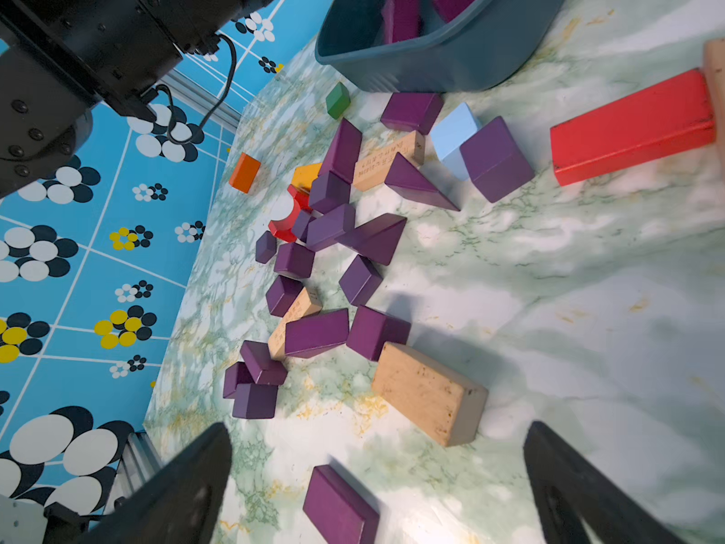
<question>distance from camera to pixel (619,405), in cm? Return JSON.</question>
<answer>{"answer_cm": 13.0}</answer>
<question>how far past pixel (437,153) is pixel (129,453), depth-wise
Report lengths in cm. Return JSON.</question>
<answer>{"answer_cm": 38.4}</answer>
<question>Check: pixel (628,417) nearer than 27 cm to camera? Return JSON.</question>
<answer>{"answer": true}</answer>
